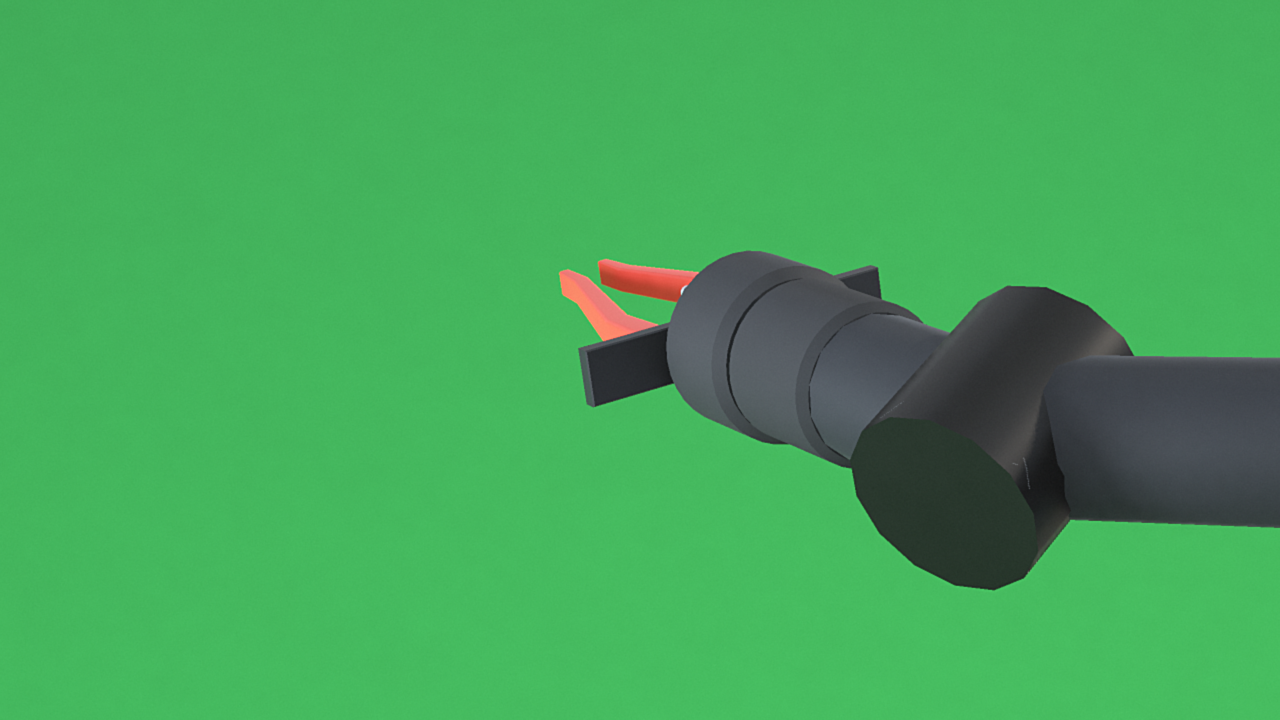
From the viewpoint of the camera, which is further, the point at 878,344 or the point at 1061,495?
the point at 878,344

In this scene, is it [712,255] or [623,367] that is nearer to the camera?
[623,367]

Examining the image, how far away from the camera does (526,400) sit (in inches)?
113.45

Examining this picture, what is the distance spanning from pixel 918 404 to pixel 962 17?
2596mm

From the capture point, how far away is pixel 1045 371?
0.81 metres

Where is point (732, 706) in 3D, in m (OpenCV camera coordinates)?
(0.085, 0.319, 2.589)

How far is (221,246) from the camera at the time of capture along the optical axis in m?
3.06

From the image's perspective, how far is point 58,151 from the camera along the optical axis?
10.420 ft

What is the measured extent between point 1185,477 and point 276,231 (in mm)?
2359

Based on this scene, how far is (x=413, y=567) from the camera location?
106.94 inches

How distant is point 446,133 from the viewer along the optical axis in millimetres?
3195

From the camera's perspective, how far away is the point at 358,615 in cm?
267.2

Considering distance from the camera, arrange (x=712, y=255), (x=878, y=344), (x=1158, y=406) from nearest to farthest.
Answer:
(x=1158, y=406)
(x=878, y=344)
(x=712, y=255)

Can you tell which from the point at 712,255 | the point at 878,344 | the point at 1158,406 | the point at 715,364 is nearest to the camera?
the point at 1158,406

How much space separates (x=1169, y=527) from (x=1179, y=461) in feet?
6.57

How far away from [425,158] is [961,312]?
63.6 cm

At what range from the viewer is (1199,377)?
792 mm

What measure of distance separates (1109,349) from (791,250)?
2226 mm

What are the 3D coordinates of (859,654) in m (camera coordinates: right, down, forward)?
(0.205, 0.275, 2.634)

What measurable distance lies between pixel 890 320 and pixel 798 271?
0.06 meters

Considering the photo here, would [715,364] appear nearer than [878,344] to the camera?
No

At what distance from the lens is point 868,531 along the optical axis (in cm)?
274.7

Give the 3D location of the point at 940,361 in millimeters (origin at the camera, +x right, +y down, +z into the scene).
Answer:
(88, 0, 820)
